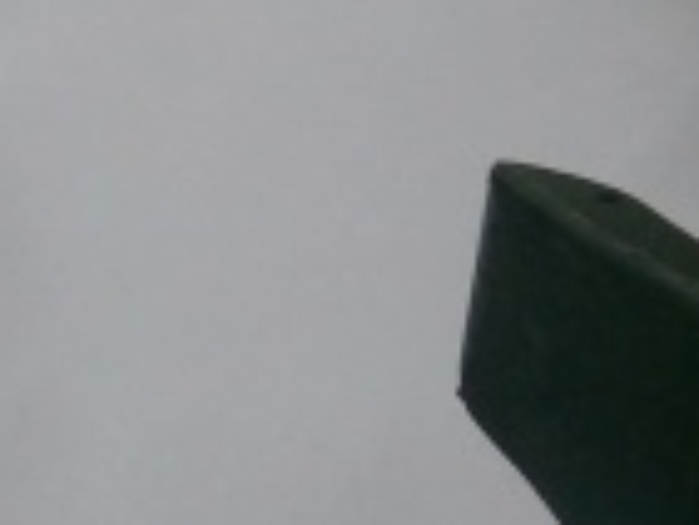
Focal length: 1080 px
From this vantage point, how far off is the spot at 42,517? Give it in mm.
It's about 172 mm away.

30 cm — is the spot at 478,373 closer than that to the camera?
yes

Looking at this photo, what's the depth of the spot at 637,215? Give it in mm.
I'd estimate 103 mm.

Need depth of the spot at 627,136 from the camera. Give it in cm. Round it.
31 cm.

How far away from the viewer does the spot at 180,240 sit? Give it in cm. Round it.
That's 21 cm.

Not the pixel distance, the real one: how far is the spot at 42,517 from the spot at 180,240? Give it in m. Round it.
About 0.07 m.

